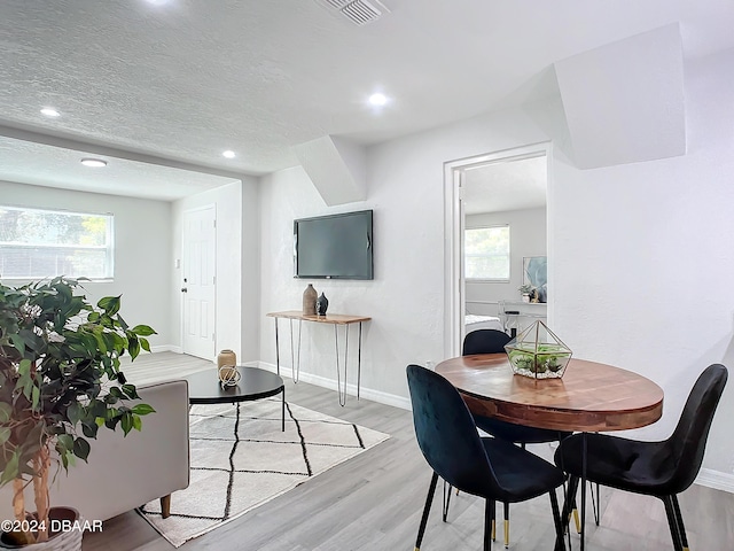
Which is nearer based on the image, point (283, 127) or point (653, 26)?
point (653, 26)

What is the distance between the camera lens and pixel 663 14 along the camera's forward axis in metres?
2.03

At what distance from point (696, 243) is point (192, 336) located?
19.6ft

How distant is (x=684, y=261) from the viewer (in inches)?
98.6

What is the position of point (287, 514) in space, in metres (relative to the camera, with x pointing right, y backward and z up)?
(-0.40, -2.13, -1.19)

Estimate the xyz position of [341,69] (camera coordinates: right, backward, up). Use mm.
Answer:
(-156, -2580, 1244)

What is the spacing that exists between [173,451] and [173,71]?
85.4 inches

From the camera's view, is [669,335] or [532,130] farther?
[532,130]

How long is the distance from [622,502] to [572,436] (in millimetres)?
795

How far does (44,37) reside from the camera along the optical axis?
2223 millimetres

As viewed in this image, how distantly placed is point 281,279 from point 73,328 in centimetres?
399

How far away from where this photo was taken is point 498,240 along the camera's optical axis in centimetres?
776

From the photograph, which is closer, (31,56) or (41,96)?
(31,56)

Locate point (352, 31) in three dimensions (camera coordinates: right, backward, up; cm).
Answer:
(-7, -217, 124)

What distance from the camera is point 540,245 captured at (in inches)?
282

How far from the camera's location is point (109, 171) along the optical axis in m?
4.80

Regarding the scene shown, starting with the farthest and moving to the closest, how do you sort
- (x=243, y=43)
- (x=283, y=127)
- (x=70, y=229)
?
(x=70, y=229)
(x=283, y=127)
(x=243, y=43)

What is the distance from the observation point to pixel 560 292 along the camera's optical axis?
9.71 ft

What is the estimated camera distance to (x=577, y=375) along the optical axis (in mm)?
1871

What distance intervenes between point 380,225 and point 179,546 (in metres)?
2.92

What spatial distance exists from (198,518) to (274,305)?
3.30 m

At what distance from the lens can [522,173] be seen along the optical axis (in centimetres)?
511

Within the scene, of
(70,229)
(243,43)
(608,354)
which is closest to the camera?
(243,43)
